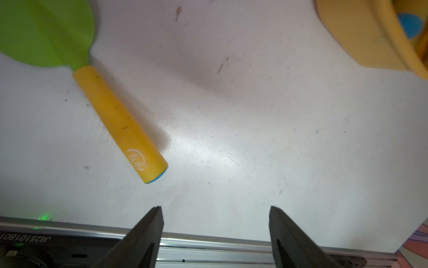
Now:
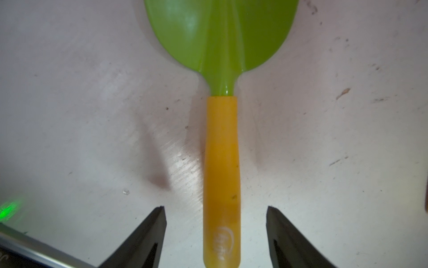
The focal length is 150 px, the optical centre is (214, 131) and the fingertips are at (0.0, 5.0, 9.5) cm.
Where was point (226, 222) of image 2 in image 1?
[128, 145]
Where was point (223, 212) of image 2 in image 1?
[122, 141]
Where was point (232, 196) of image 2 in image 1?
[122, 127]
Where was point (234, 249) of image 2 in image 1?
[147, 160]
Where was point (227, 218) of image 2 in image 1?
[127, 143]
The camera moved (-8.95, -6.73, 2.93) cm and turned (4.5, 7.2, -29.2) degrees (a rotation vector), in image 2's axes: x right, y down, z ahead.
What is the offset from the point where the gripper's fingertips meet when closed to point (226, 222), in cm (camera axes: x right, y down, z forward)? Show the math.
Match in image 1: (128, 145)
Lens distortion: small
Corrected for the turn = (128, 145) rotated by (-4.5, -7.2, 29.2) degrees = (103, 106)
Shift in x = 103 - 226 = -123 px
Pixels from centre = 103 - 214 = -111 px
Depth = (focal length · move right - pixels from centre · move ahead) / shift = (150 · (-8.95) - (-111) · 2.93) / (-123) = (-1342.5 - (-325.23)) / (-123) = -1017.27 / (-123) = 8.3 cm
Right of the camera ≈ 0.7 cm
Down from the camera ≈ 4.7 cm
From the fingertips = (right, down, depth) - fingertips = (0.7, 4.7, 8.3) - (0.0, 5.0, 9.5) = (0.7, -0.3, -1.2) cm
Between the fingers? yes
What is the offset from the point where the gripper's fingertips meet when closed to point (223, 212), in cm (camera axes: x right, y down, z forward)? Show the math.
Match in image 1: (122, 141)
Lens distortion: small
Corrected for the turn = (122, 141) rotated by (-4.5, -7.2, 29.2) degrees = (100, 99)
Shift in x = 100 - 223 = -123 px
Pixels from centre = 100 - 214 = -114 px
Depth = (focal length · move right - pixels from centre · move ahead) / shift = (150 · (-8.95) - (-114) · 2.93) / (-123) = (-1342.5 - (-334.02)) / (-123) = -1008.48 / (-123) = 8.2 cm
Right of the camera ≈ 0.5 cm
Down from the camera ≈ 4.2 cm
From the fingertips = (right, down, depth) - fingertips = (0.5, 4.2, 8.2) - (0.0, 5.0, 9.5) = (0.5, -0.8, -1.3) cm
Between the fingers? maybe
